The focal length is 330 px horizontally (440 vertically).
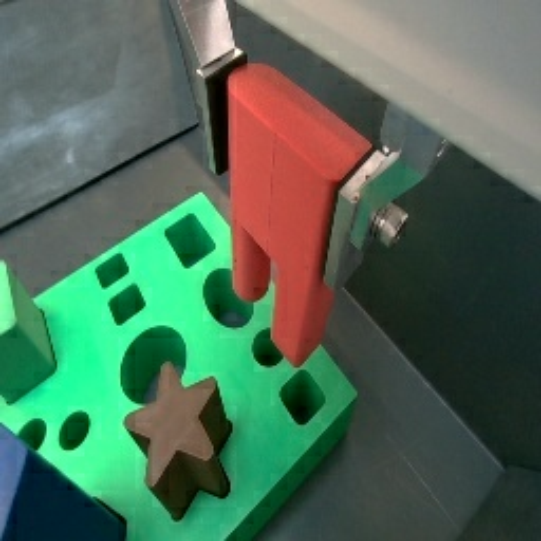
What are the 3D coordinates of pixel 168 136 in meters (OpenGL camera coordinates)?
(-0.147, 0.154, -0.504)

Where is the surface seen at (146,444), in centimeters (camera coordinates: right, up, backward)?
(-6.6, -7.4, -18.4)

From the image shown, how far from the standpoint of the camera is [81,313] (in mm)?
286

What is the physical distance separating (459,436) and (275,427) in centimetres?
15.6

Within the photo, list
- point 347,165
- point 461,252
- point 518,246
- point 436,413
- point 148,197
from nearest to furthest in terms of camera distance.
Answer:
1. point 347,165
2. point 518,246
3. point 461,252
4. point 436,413
5. point 148,197

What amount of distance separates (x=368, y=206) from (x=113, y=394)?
221 mm

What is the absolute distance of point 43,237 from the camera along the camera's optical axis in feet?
1.358

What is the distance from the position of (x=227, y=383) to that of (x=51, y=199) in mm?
353

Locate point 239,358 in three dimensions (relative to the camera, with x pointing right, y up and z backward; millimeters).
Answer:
(-19, -51, -255)

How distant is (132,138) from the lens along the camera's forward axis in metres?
0.485

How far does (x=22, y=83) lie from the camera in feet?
1.441

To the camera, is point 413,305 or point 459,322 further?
point 413,305

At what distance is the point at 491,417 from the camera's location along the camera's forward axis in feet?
0.823

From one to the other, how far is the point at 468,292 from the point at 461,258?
0.020 meters

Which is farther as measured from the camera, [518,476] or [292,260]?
[518,476]

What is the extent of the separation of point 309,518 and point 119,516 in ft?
0.429

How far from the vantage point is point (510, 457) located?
0.245m

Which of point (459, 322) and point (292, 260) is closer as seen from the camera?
point (292, 260)

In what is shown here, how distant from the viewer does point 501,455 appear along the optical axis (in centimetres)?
25.0

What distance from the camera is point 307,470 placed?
0.794ft

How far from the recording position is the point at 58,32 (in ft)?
1.503

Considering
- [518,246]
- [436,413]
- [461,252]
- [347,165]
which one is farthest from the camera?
[436,413]

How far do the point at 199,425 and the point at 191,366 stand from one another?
3.14 inches
